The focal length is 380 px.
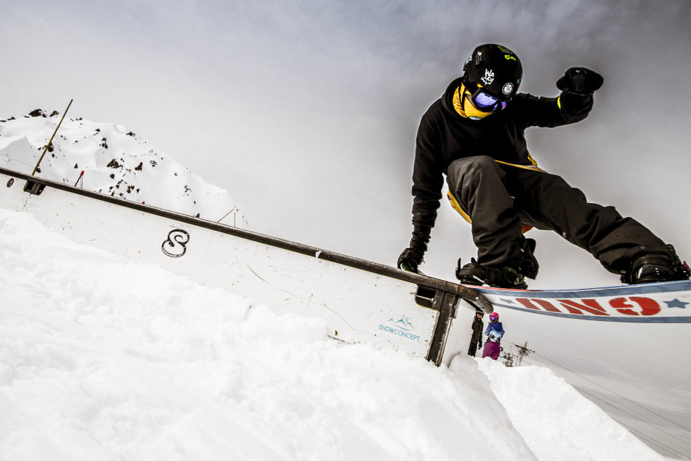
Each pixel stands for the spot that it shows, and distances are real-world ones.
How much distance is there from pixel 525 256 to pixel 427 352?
3.86ft

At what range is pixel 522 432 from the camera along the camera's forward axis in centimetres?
1141

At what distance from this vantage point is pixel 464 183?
309 centimetres

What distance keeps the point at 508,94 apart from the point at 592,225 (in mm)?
1149

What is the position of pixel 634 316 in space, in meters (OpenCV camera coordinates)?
(1.80, 0.50, 2.45)

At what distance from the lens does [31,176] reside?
18.9 feet

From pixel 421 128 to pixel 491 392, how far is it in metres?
2.60

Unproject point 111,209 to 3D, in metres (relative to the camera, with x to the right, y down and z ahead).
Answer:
(-3.21, -0.36, 5.12)

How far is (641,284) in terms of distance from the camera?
2.18 meters

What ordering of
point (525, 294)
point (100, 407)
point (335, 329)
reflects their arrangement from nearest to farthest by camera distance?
point (100, 407) → point (525, 294) → point (335, 329)

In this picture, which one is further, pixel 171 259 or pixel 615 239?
pixel 171 259

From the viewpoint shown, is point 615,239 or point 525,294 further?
point 525,294

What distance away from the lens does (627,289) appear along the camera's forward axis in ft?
7.24

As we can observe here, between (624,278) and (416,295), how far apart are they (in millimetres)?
1605

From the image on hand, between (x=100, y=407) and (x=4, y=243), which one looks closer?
(x=100, y=407)

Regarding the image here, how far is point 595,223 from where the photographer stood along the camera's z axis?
2.52 m

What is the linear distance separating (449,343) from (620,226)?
5.47 ft

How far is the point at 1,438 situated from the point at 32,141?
96724 mm

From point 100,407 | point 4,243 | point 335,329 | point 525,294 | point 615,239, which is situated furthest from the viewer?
point 4,243

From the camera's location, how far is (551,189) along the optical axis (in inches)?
112

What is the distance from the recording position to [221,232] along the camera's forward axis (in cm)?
446

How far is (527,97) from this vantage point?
3183 mm

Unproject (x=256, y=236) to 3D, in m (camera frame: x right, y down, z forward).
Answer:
(-1.00, 0.01, 4.23)
